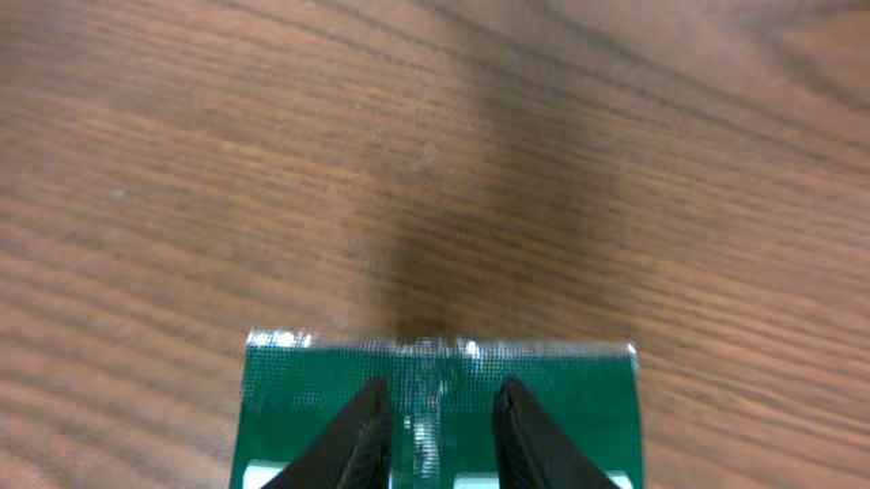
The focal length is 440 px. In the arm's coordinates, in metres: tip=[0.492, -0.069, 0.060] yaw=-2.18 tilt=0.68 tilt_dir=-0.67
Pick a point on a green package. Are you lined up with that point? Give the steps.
Green package: at (309, 371)
Spot straight below the gripper: (425, 379)
Offset right in the image ≈ -0.041 m
Offset up in the image ≈ 0.002 m
Image right, in the arm's axes = (cos(yaw), sin(yaw)) = (cos(-2.18), sin(-2.18)) = (-0.572, -0.820)
Image up, in the arm's axes = (-sin(yaw), cos(yaw)) = (0.820, -0.572)
Move = offset right × image right + offset up × image up = -0.041 × (-0.572, -0.820) + 0.002 × (0.820, -0.572) = (0.025, 0.032) m
Target = tip + move = (0.492, -0.069) + (0.025, 0.032) = (0.517, -0.037) m
Distance to move = √(0.025² + 0.032²) = 0.041 m
Lined up (within 0.02 m)? 0.041 ≥ 0.02, so no
